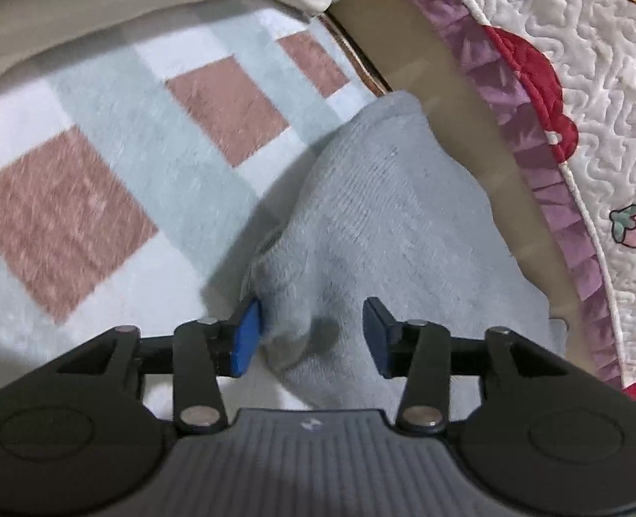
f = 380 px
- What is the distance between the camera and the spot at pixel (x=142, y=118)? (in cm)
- It's 17.8cm away.
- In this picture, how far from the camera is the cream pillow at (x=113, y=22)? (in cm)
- About 15.8cm from the camera.
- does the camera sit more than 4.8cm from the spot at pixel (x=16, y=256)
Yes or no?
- Yes
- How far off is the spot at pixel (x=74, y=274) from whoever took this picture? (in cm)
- The camera is 13.6cm from the spot at pixel (x=74, y=274).
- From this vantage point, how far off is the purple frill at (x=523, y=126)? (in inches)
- Depth: 13.9in.
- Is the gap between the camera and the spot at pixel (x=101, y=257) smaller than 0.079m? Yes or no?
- No
